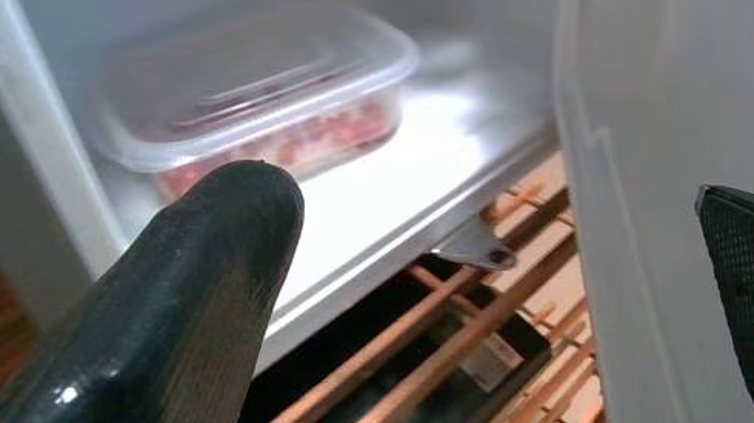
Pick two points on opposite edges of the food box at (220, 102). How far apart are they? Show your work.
Physical size: about 17.9 cm
Endpoints: (86, 123), (407, 74)
Size in pixels = sqrt((407 - 86)^2 + (123 - 74)^2) = 325 px
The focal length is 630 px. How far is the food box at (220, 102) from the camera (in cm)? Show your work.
Depth = focal length * physical size / size in pixels = 630 * 17.9 / 325 = 34.7 cm
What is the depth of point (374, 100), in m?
0.39
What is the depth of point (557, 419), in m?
0.81
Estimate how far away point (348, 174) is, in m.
0.39
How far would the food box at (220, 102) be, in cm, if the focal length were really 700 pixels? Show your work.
Depth = focal length * physical size / size in pixels = 700 * 17.9 / 325 = 38.6 cm
